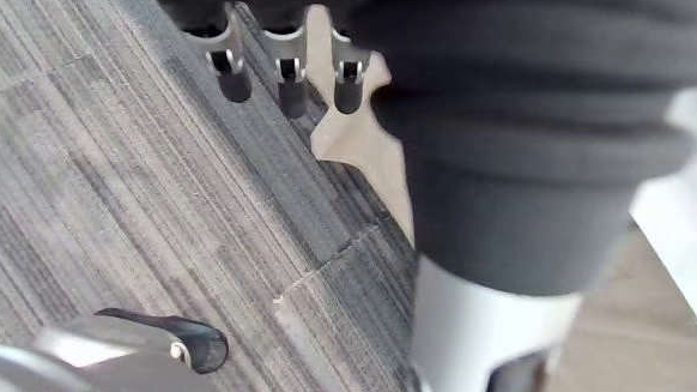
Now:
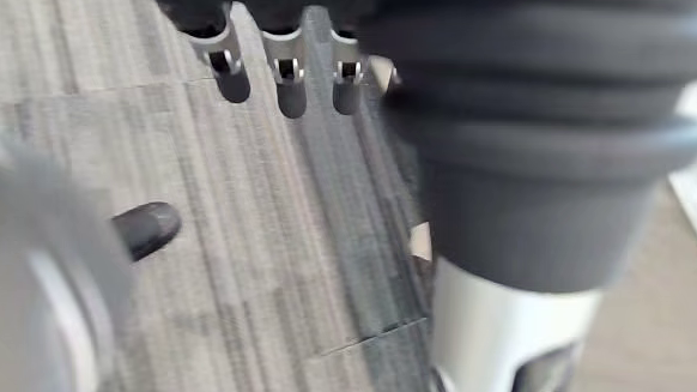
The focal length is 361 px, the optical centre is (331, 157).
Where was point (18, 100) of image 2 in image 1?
out of view
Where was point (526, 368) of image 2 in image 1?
on the gripper
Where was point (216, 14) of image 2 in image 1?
on the gripper
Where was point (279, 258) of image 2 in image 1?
[213, 217]
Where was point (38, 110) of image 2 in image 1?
out of view
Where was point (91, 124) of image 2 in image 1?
out of view
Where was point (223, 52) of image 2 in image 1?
on the gripper
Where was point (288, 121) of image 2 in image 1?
[178, 84]
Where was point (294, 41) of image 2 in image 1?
on the gripper
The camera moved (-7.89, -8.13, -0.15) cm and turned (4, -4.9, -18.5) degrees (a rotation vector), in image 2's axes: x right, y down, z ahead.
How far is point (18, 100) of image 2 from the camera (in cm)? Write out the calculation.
Match in image 1: out of view, so can't triangulate
Depth by eye ≈ 48.6 cm
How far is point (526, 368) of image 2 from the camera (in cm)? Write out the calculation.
Match in image 1: it moves with the camera, so can't triangulate
Depth by eye ≈ 5.6 cm
